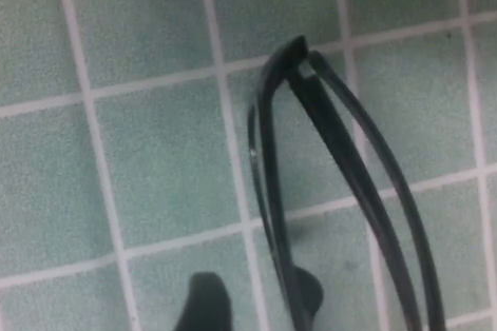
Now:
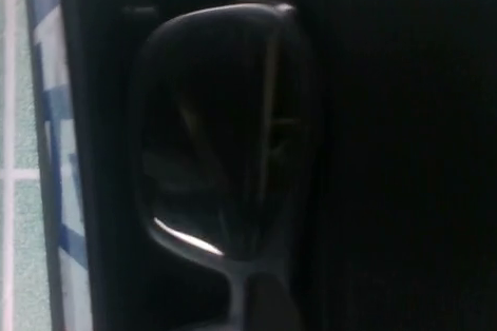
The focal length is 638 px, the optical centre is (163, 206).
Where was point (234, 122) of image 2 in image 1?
out of view
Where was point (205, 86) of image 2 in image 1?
out of view
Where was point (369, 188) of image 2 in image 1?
out of view
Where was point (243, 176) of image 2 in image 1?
out of view
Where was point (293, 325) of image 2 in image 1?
on the gripper
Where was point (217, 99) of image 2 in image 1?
out of view
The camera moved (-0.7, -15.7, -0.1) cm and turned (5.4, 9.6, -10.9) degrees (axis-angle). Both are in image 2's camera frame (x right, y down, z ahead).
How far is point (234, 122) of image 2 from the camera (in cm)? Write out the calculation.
In image 1: out of view, so can't triangulate
Depth ≈ 14.5 cm
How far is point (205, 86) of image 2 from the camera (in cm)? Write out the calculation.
In image 1: out of view, so can't triangulate
Depth ≈ 14.4 cm
